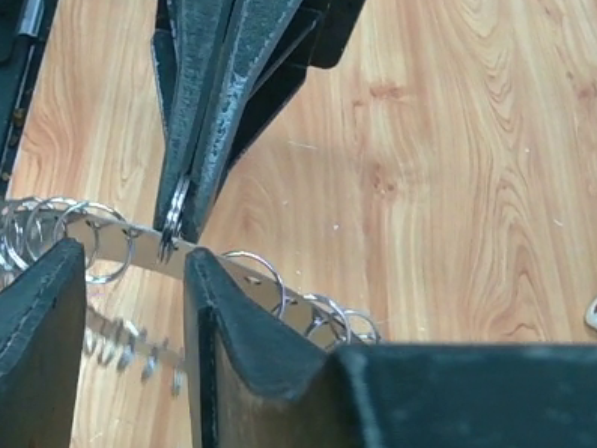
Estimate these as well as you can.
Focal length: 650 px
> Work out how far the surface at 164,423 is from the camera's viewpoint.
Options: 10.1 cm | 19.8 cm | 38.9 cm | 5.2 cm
38.9 cm
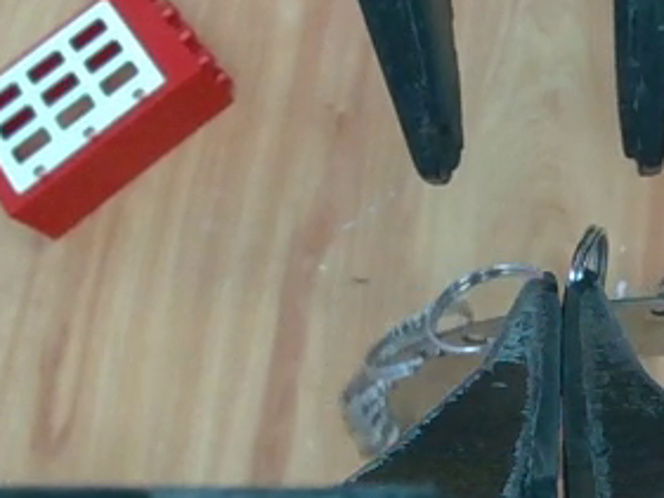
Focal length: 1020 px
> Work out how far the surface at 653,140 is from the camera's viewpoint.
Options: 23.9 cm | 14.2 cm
14.2 cm
